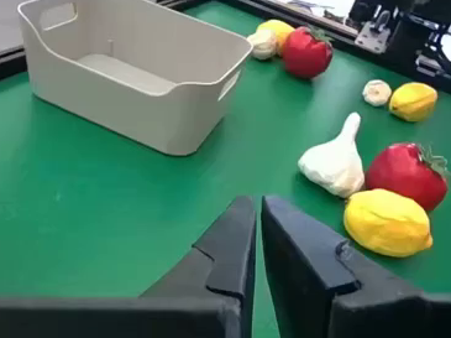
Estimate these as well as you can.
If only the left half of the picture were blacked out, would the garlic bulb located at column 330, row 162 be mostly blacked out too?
No.
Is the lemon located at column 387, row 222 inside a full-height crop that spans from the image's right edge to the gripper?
Yes.
